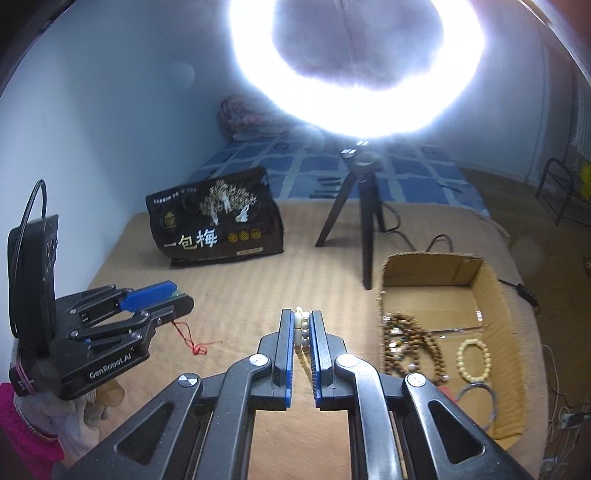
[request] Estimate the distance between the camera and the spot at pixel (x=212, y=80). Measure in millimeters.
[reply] 788 mm
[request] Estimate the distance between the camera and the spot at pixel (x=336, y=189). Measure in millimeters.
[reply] 547 mm
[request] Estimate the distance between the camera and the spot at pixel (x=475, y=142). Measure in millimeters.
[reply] 1083 mm
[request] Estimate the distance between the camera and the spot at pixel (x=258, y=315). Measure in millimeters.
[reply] 316 mm
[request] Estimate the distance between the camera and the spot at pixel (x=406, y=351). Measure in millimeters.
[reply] 236 mm
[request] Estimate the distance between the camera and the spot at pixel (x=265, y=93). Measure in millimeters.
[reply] 203 mm
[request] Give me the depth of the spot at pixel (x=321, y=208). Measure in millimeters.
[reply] 472 mm
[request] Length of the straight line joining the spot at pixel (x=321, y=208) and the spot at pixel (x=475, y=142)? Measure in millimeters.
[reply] 1525 mm
